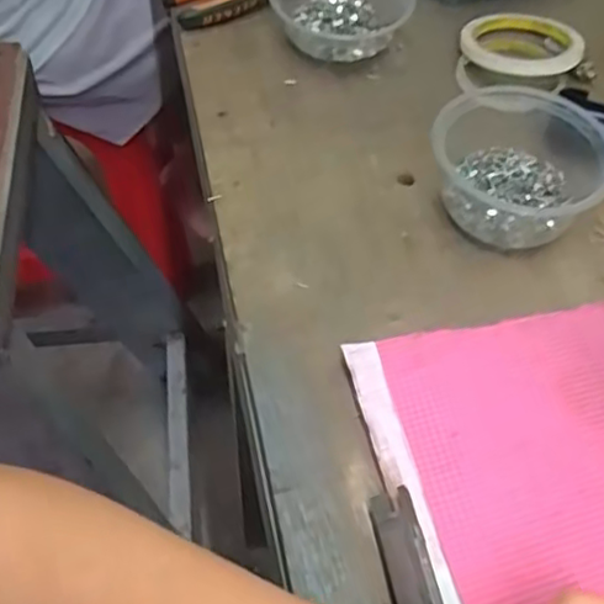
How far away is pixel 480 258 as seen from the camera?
1.624 feet

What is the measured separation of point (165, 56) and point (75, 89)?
0.117 m

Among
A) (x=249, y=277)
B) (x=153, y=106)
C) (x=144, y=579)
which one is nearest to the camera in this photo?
(x=144, y=579)

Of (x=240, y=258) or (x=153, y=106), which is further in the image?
(x=153, y=106)

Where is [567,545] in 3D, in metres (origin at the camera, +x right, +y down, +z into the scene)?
(0.133, 0.122, 0.378)

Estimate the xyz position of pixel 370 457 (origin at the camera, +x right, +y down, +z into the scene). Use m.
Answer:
(0.037, 0.085, 0.408)

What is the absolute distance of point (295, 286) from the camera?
47.2 cm

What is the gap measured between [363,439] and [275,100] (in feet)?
0.928

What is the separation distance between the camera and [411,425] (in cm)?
40.9

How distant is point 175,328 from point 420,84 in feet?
1.944

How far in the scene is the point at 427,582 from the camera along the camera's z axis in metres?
0.357

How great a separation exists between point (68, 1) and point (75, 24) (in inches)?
0.99

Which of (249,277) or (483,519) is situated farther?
(249,277)

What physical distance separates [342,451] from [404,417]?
3.9cm

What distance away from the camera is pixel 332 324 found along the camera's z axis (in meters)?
0.461

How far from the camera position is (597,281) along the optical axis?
0.488 metres

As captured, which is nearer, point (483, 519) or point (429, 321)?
point (483, 519)

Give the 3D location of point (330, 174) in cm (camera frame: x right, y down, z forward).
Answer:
(2.1, -9.1, 52.9)

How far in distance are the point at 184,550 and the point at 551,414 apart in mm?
214

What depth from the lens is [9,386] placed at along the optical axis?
1.861 ft

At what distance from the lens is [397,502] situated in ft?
1.253

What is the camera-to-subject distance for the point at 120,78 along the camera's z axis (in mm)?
907

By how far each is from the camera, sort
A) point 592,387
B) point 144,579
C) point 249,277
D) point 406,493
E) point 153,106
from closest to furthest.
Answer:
point 144,579
point 406,493
point 592,387
point 249,277
point 153,106
